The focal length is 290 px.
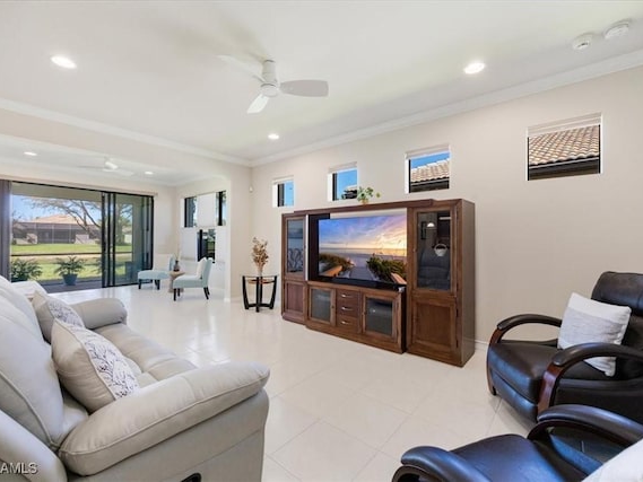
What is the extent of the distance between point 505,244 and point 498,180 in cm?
69

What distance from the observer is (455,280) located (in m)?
2.89

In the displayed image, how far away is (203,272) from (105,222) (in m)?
3.21

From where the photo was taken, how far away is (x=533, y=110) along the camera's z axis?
115 inches

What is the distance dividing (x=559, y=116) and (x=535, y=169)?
51 centimetres

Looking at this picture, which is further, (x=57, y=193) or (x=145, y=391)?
(x=57, y=193)

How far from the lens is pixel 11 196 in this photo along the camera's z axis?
234 inches

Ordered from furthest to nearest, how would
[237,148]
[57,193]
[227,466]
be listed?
[57,193] → [237,148] → [227,466]

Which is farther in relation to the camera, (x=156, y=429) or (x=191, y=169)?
(x=191, y=169)

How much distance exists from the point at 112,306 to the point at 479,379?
10.7 feet

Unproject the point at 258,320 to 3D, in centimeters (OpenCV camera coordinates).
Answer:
(-97, 121, 449)

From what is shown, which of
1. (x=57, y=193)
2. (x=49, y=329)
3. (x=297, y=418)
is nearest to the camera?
(x=49, y=329)

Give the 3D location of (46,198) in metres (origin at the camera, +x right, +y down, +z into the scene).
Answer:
(-6.03, -0.94, 6.42)

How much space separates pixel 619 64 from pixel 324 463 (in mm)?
3861

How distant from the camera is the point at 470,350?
3.08 metres

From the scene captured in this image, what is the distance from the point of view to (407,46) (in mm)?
2373

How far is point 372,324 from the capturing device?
3453mm

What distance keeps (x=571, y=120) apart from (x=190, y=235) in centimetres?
766

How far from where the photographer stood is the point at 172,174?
22.8ft

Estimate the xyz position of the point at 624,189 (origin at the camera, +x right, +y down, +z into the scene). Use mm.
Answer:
(2608, -447, 2532)

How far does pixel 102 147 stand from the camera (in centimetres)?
405

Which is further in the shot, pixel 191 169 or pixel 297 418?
pixel 191 169

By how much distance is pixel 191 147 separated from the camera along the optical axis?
16.3 feet
